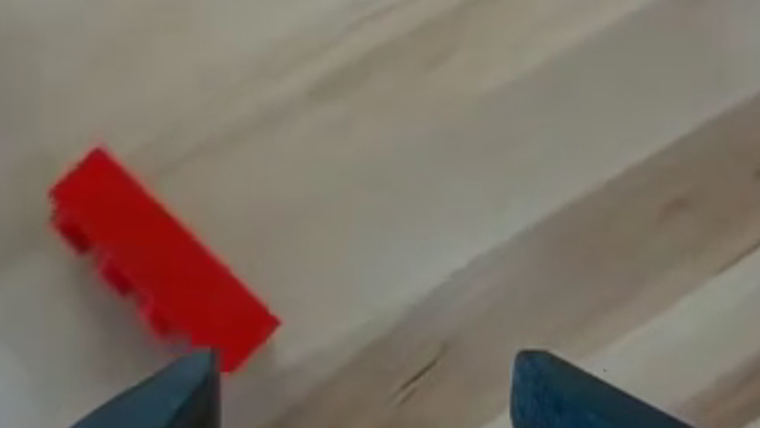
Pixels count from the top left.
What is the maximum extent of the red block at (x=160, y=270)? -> 66 millimetres
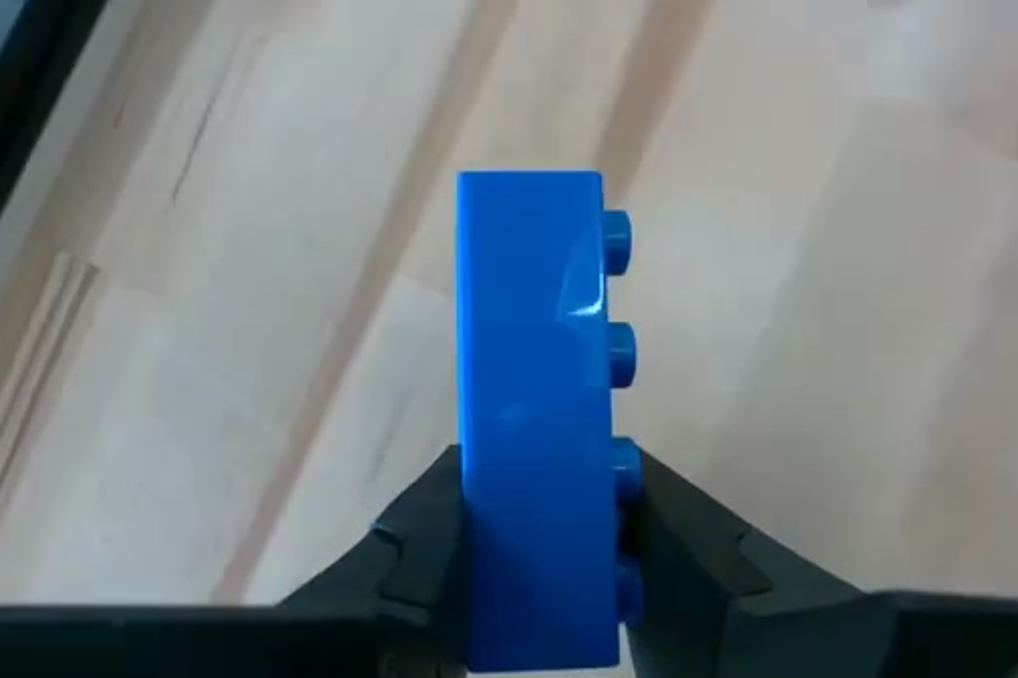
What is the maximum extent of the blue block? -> 63 millimetres
